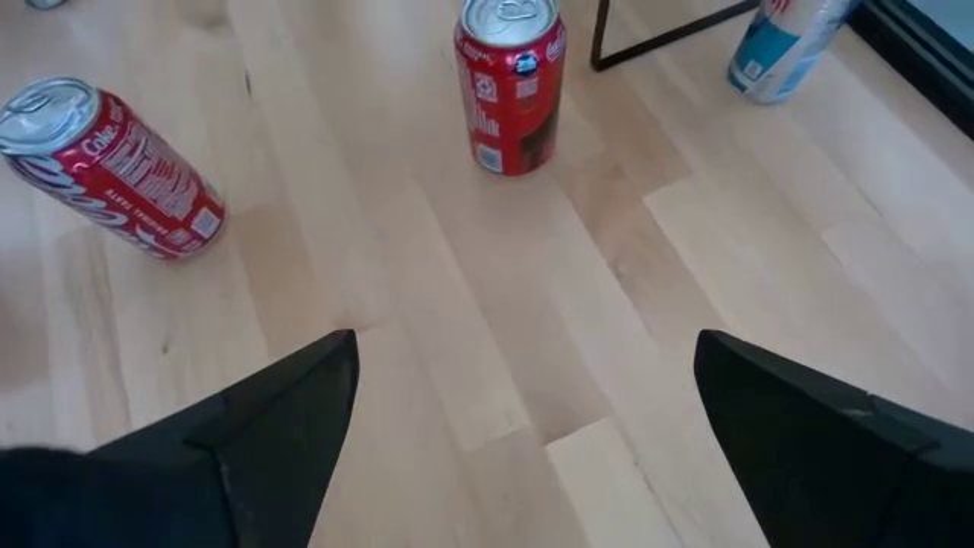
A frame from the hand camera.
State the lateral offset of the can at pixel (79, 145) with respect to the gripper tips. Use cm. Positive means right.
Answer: -22.1
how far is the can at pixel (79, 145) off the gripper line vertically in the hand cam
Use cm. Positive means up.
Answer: 2.9
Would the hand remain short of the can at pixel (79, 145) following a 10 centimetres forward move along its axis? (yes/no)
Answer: yes
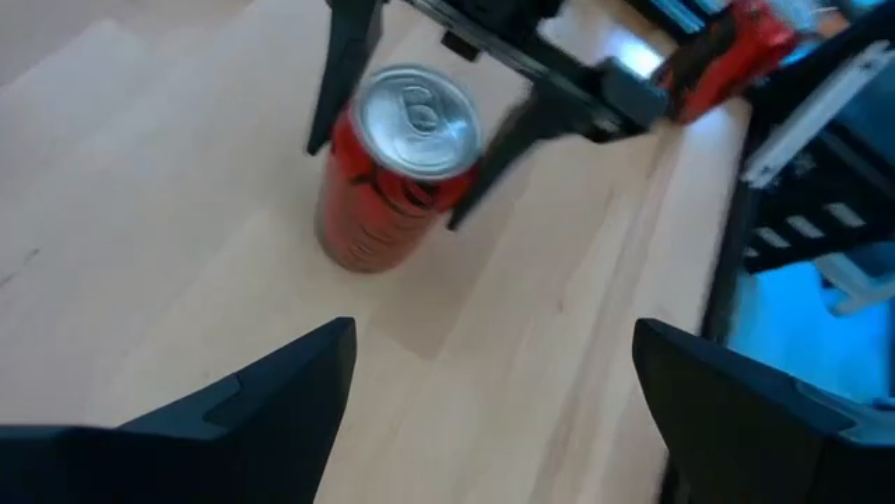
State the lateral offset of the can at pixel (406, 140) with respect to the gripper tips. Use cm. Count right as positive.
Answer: -2.9
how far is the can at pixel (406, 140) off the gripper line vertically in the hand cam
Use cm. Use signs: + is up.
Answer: 3.7
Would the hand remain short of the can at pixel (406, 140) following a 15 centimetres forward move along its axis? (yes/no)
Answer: no
